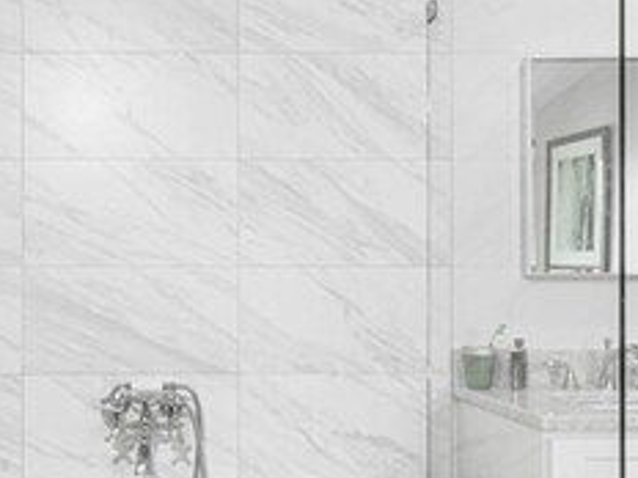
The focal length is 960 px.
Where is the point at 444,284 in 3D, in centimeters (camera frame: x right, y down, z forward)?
(34, 13, 275)

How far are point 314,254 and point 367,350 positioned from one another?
0.32 metres

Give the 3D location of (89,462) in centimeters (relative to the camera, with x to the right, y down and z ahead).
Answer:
(-66, 65, 266)

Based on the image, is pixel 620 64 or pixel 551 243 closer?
pixel 620 64

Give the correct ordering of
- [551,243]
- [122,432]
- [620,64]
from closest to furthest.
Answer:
1. [620,64]
2. [551,243]
3. [122,432]

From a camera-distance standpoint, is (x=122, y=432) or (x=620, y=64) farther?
(x=122, y=432)

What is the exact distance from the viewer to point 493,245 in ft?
7.84

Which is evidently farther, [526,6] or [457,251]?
[457,251]

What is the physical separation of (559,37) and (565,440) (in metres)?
0.81

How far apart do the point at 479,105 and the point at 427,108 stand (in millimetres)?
432

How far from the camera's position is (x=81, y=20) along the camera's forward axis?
9.00 feet

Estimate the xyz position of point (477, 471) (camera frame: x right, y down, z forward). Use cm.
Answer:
(40, 60, 249)

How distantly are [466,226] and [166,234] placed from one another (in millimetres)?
823

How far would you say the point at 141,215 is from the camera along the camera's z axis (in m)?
2.74

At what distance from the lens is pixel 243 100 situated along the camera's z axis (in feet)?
9.21

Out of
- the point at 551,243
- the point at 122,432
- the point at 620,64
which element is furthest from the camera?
the point at 122,432

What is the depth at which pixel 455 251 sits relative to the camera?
2675 millimetres

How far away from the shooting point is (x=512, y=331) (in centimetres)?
228

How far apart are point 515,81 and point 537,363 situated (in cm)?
62

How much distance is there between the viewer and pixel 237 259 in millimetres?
2767

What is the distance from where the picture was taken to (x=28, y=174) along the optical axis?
8.83 feet

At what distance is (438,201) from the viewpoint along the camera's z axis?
2.80 metres

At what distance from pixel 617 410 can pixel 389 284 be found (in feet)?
3.65
